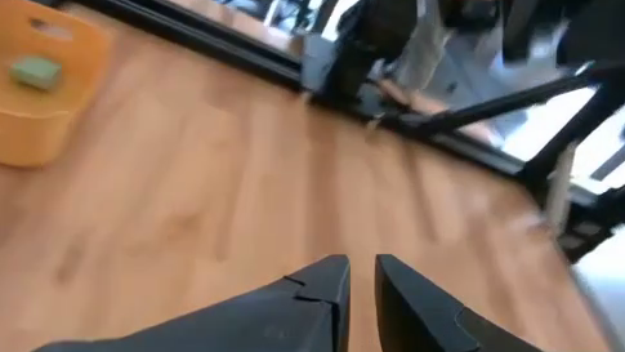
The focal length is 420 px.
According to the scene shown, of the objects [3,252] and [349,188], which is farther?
[349,188]

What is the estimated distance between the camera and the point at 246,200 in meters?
0.40

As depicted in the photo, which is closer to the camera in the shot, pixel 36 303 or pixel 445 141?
pixel 36 303

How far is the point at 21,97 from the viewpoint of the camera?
36.8 centimetres

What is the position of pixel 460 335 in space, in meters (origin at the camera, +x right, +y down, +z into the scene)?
(0.023, 0.025, 0.062)

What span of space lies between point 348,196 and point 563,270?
33.8 centimetres

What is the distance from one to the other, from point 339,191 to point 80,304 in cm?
28.1

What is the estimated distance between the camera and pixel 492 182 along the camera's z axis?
664mm

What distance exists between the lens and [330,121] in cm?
57.8

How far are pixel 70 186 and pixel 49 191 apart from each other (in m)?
0.01

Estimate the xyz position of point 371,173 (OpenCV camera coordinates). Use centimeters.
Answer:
(7.5, -0.3, 52.7)

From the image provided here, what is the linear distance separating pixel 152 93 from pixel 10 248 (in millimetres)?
229

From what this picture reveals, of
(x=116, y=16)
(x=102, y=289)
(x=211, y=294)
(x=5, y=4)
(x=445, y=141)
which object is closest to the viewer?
(x=102, y=289)

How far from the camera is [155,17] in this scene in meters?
0.54

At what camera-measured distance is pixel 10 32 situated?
0.38 meters

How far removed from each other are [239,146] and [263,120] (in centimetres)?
6.8

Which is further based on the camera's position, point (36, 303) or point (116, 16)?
point (116, 16)

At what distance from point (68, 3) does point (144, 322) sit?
1.400 feet

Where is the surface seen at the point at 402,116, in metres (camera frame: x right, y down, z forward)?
(0.136, -0.088, 0.630)

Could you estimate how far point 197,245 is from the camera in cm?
33.7

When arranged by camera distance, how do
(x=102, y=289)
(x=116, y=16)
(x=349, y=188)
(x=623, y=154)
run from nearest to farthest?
(x=102, y=289), (x=349, y=188), (x=116, y=16), (x=623, y=154)

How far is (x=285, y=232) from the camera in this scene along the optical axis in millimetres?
389

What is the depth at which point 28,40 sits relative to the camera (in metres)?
0.39
